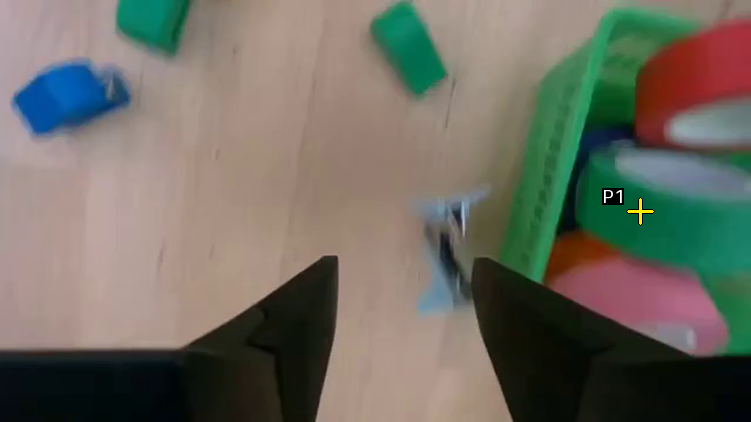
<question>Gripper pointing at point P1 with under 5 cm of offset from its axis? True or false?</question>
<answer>false</answer>
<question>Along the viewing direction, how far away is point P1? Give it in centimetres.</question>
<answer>12.9</answer>
